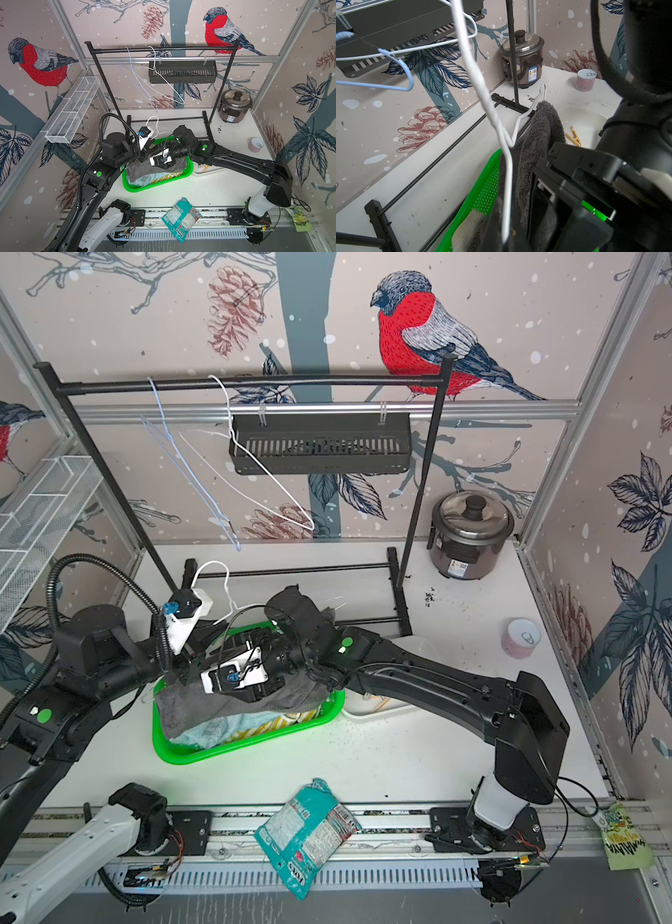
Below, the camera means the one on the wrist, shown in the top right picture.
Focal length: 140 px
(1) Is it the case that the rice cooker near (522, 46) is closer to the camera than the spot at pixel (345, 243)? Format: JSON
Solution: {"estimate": false}
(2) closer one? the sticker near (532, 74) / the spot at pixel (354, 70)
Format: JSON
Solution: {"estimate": "spot at pixel (354, 70)"}
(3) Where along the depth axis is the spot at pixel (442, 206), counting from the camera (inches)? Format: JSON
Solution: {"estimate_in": 17}
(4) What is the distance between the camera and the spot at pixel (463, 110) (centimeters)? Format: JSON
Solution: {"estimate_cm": 72}
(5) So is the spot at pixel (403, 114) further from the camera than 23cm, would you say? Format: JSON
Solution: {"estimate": true}
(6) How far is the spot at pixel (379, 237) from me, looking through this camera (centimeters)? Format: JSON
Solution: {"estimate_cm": 37}
